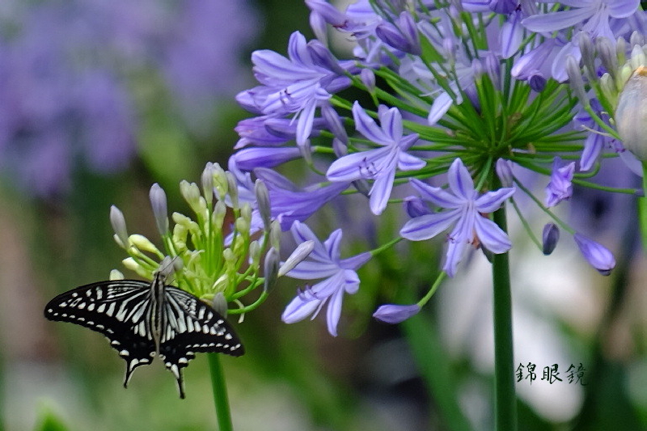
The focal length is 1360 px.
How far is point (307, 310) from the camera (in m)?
0.57
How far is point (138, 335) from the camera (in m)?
0.57
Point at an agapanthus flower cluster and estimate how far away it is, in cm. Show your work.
Position in the image: (212, 242)
Endpoints: (110, 220), (301, 260)
Span in pixels = sqrt((301 - 110)^2 + (260 - 220)^2) = 195 px
Actual span: about 8.2 cm
Distance from the camera = focal length * actual span / span in pixels = 1360 * 8.2 / 195 = 57.2 cm
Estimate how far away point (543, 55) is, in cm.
54.9
